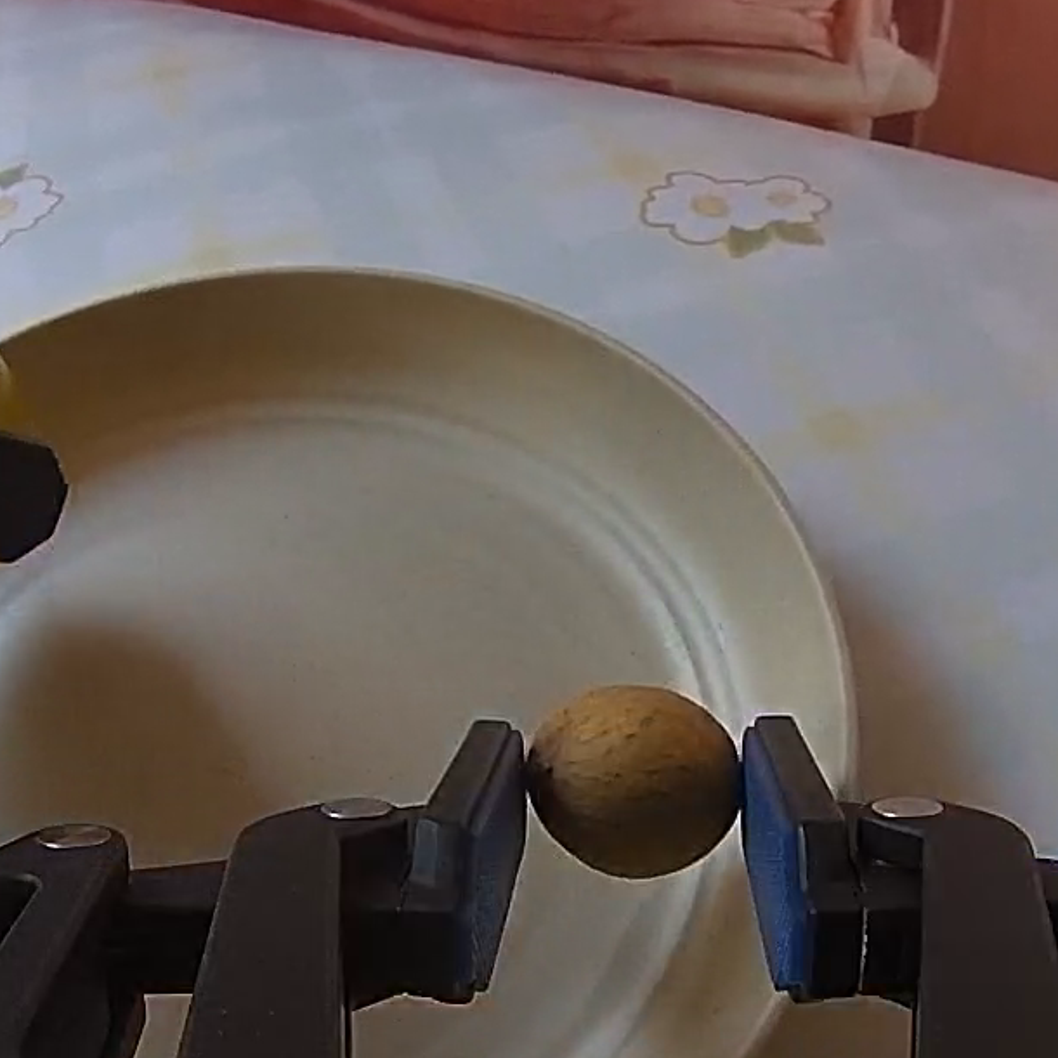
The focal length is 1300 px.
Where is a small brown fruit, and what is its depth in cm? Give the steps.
Position in the image: (632, 777)
Edges: (633, 685), (633, 880)
Apparent size = 880 - 685 = 195 px
Actual size ≈ 2.1 cm
Distance = focal length × actual size / apparent size = 1300 × 2.1 / 195 = 14.0 cm
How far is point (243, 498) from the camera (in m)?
0.232
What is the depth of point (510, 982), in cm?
17.0
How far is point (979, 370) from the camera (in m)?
0.267
